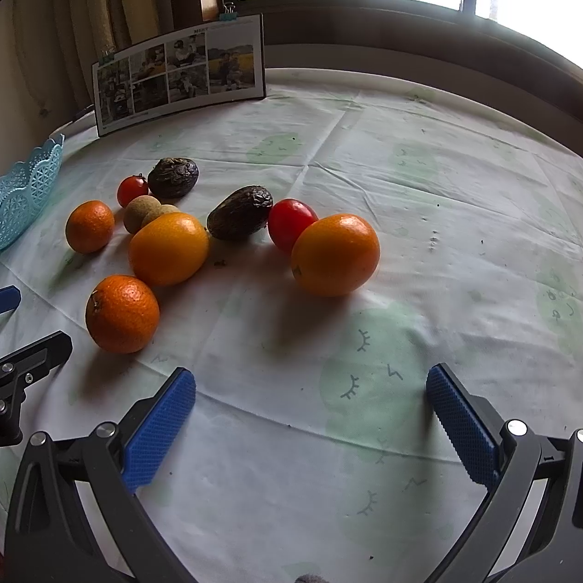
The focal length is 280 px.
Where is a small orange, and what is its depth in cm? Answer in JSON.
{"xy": [335, 256], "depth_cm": 11.5}
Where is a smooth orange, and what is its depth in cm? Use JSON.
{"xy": [123, 311], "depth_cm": 10.1}
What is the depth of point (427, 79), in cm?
50.8
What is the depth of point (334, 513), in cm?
7.9
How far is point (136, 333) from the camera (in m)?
0.106
